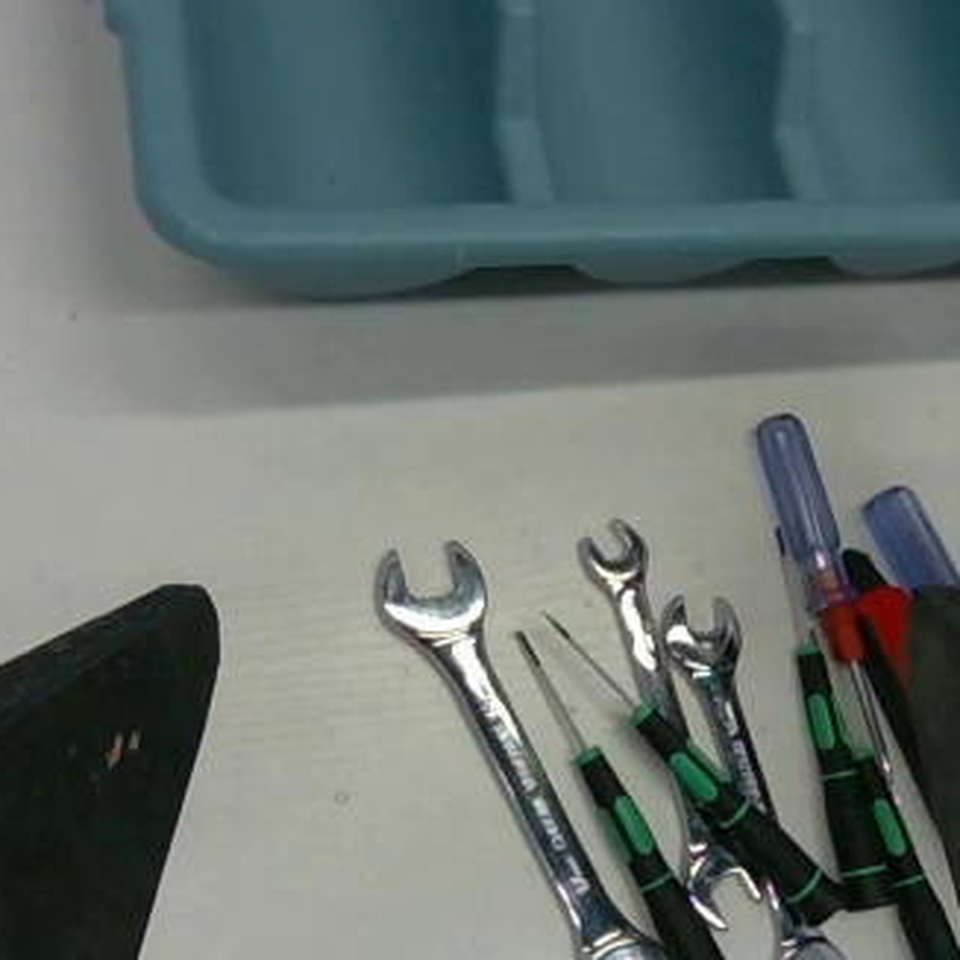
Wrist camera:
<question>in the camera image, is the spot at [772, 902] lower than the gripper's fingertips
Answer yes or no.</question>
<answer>Yes.</answer>
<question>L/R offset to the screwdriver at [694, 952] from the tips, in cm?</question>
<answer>That's 3.7 cm to the right.</answer>
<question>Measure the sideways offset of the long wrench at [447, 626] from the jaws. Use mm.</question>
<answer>Something like 47 mm to the left.</answer>
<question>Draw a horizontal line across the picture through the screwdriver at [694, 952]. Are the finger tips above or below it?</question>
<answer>The finger tips appear above the screwdriver at [694, 952] in the picture.</answer>
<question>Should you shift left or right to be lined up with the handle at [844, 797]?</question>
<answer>Right, I think.</answer>
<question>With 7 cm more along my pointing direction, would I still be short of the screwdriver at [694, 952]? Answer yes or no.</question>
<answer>No</answer>
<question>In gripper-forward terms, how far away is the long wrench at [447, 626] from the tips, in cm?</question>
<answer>13.0 cm more.</answer>
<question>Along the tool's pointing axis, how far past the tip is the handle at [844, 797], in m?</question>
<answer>Around 0.095 m forward.</answer>
